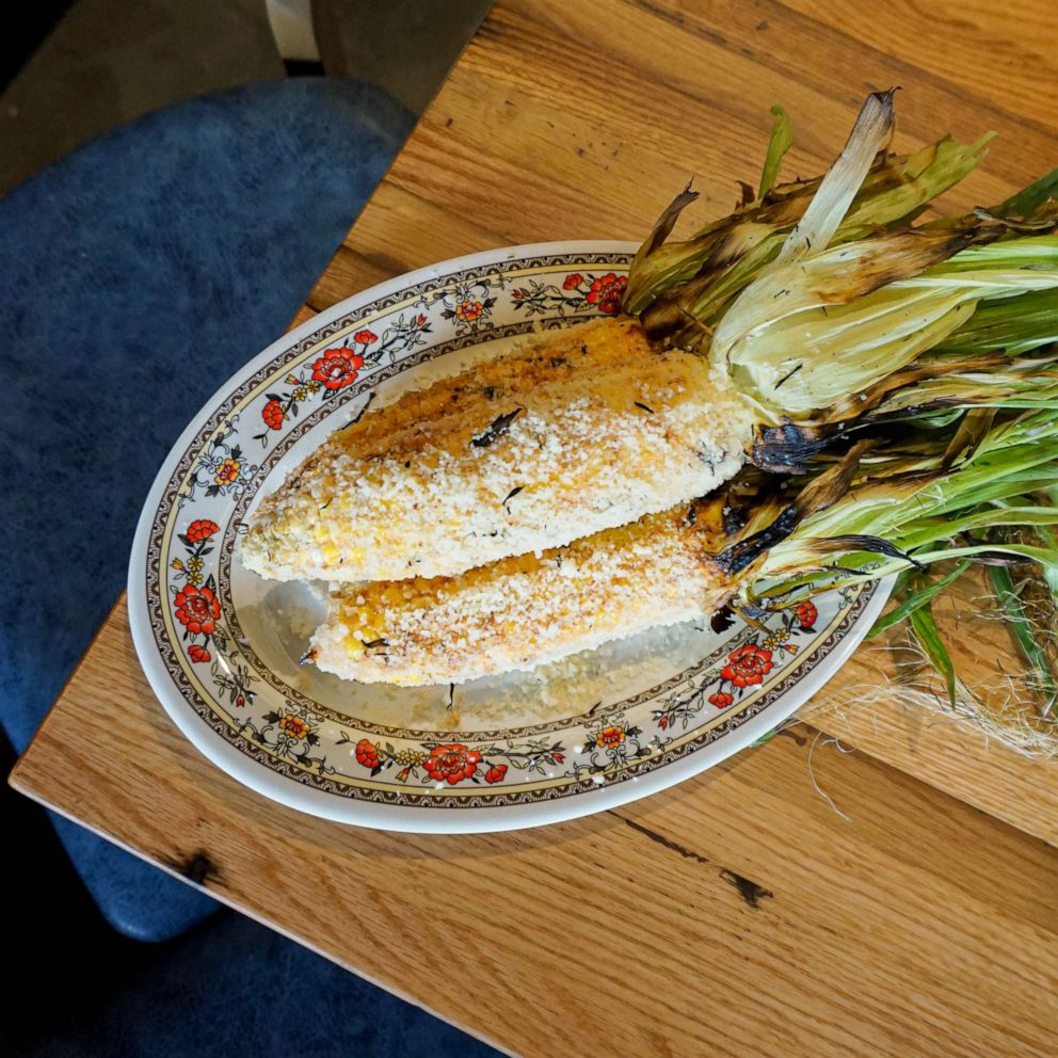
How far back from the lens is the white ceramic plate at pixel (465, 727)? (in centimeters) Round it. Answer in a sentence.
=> Along the camera's viewing axis, the white ceramic plate at pixel (465, 727) is 59 centimetres out.
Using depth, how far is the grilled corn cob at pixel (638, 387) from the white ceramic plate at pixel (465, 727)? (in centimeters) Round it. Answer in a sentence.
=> The estimated distance from the white ceramic plate at pixel (465, 727) to the grilled corn cob at pixel (638, 387) is 15 centimetres.
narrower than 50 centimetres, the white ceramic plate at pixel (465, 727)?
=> Yep.
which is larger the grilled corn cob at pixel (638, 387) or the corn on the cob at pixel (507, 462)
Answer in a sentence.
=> Between the grilled corn cob at pixel (638, 387) and the corn on the cob at pixel (507, 462), the one that would be longer end to end is the grilled corn cob.
